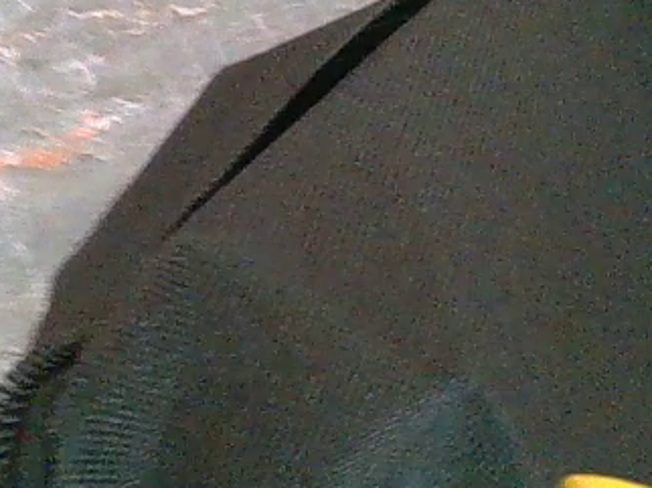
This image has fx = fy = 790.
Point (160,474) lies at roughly 10.3 cm from the camera.
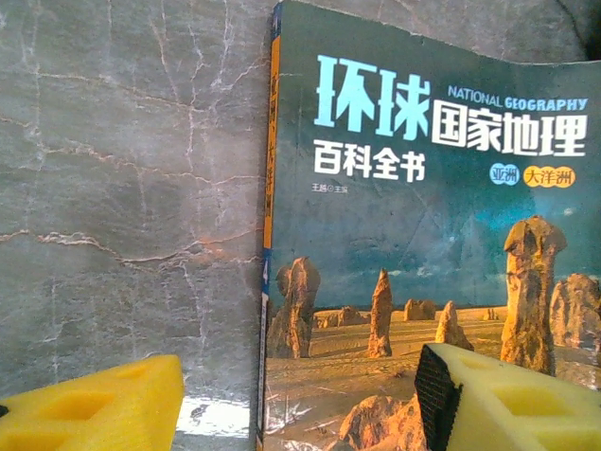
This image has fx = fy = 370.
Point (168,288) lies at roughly 12.3 cm from the camera.
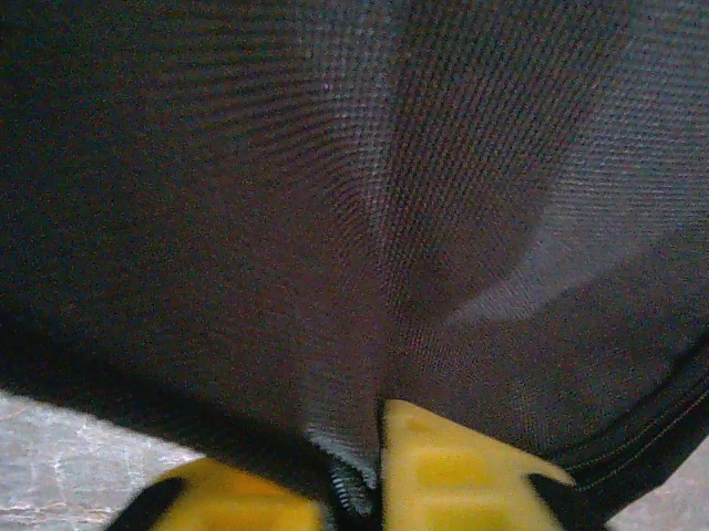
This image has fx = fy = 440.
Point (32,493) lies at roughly 14.8 cm from the camera.
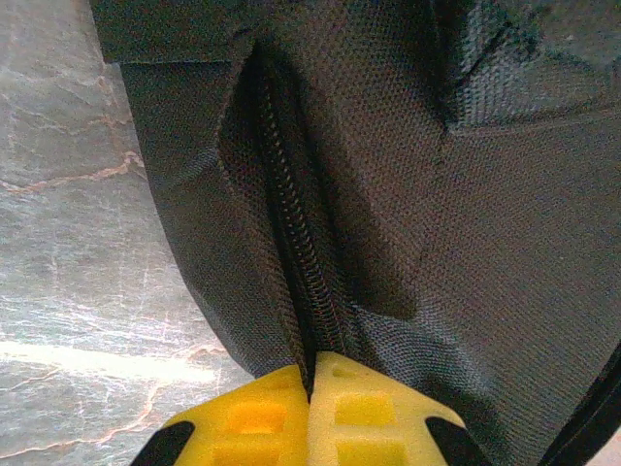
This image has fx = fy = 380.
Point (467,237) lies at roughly 11.4 cm from the camera.
